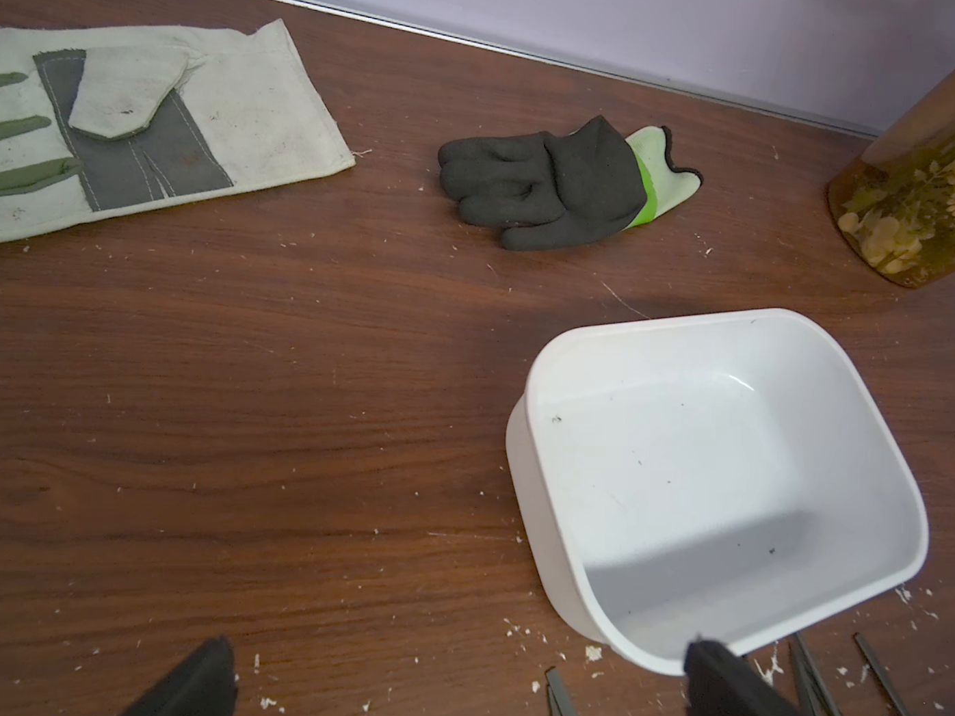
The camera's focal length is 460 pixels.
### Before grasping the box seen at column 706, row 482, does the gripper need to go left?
no

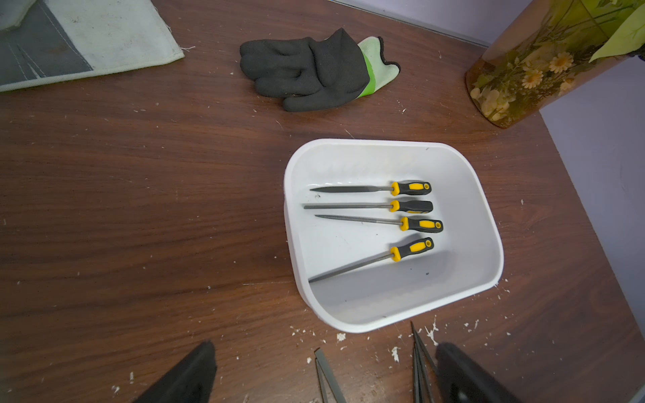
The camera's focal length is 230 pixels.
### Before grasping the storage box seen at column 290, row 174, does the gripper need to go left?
yes

